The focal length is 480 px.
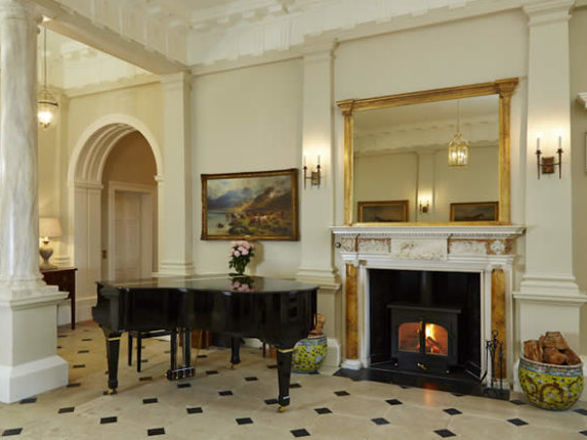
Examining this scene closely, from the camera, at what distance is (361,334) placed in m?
5.14

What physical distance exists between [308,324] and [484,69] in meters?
3.00

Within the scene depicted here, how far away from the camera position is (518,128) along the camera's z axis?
458cm

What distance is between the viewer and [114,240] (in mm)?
8181

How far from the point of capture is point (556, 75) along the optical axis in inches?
173

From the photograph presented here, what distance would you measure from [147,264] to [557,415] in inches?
276

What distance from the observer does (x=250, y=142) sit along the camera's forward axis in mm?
5951

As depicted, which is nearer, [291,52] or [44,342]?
[44,342]

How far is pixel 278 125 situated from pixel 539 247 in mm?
3087

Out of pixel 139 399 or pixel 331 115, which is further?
pixel 331 115

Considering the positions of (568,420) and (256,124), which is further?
(256,124)

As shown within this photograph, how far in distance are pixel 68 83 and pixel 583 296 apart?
727 cm

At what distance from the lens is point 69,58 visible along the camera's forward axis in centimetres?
712

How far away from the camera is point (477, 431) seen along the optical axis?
3532 mm

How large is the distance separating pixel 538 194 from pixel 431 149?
3.48 feet

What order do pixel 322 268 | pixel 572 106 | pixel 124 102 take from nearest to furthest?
pixel 572 106, pixel 322 268, pixel 124 102

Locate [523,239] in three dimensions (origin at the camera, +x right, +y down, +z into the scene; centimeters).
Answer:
(214, 19, 454)

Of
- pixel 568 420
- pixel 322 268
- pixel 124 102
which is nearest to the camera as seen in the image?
pixel 568 420

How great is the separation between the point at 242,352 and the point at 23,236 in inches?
107

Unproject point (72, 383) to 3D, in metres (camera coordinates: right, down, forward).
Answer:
(-2.10, 1.55, 4.51)

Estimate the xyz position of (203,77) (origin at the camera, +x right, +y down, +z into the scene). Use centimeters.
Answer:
(-118, -187, 627)

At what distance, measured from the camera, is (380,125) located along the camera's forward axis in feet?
16.9

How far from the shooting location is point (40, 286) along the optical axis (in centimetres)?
432
